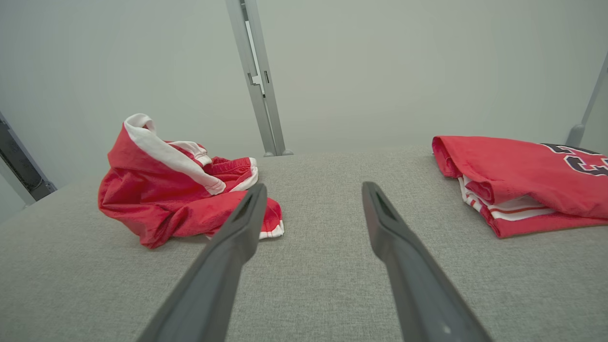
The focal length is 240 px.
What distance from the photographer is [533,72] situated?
0.64 metres

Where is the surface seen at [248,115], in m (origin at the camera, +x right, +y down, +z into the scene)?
(-0.178, -0.180, 0.777)

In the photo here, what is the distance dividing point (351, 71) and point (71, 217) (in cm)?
70.4

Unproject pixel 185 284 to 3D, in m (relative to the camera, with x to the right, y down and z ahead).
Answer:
(-0.031, 0.030, 0.061)

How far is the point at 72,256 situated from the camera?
11.75 inches

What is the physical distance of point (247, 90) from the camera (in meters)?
0.74

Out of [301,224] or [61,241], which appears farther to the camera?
[61,241]

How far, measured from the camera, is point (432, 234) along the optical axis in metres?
0.25

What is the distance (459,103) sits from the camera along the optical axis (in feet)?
2.29

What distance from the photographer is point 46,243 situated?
33.4 centimetres

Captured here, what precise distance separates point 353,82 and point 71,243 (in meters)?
0.70

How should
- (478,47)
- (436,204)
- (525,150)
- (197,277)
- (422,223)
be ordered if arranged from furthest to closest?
(478,47) > (525,150) > (436,204) > (422,223) > (197,277)

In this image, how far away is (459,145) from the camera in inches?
13.20

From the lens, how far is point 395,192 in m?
0.32

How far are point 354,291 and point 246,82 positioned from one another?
67.8 centimetres

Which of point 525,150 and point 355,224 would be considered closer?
point 355,224

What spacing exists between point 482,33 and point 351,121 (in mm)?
410

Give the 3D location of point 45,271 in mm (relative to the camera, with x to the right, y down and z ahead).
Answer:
(-324, 127, 284)

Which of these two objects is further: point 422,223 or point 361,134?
point 361,134

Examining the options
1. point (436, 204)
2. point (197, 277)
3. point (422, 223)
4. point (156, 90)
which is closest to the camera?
point (197, 277)

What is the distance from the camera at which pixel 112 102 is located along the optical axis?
78.8cm

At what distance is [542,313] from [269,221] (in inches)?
9.87

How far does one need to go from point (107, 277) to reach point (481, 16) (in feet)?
2.99
